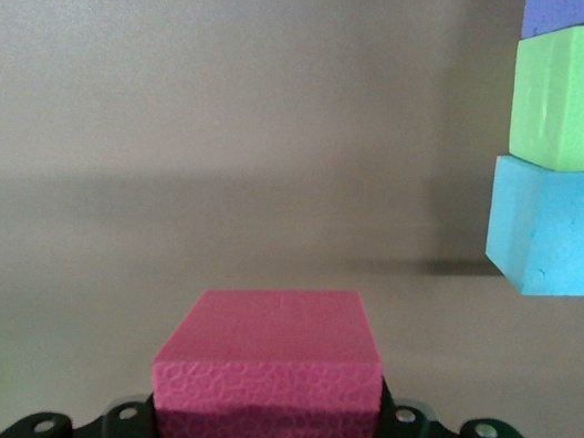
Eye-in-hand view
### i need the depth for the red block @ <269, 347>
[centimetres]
12.2 centimeters.

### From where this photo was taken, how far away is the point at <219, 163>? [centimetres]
26.3 centimeters.

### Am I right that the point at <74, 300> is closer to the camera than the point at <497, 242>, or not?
No.

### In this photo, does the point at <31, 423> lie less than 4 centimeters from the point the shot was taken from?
No.

